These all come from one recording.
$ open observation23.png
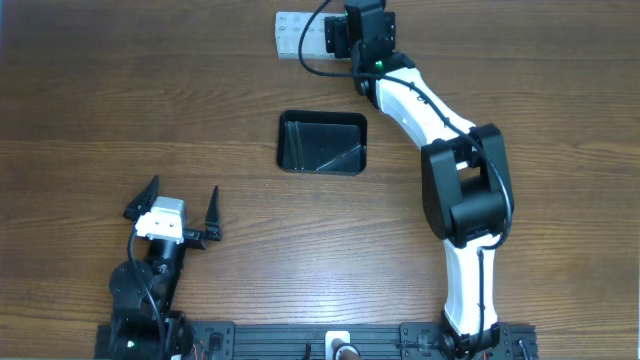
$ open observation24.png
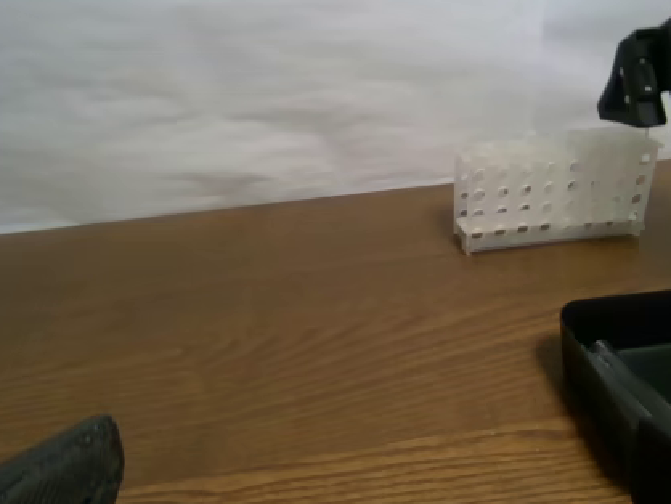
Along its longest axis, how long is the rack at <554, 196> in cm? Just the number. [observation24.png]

18.6

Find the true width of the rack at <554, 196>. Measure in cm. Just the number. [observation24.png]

9.9

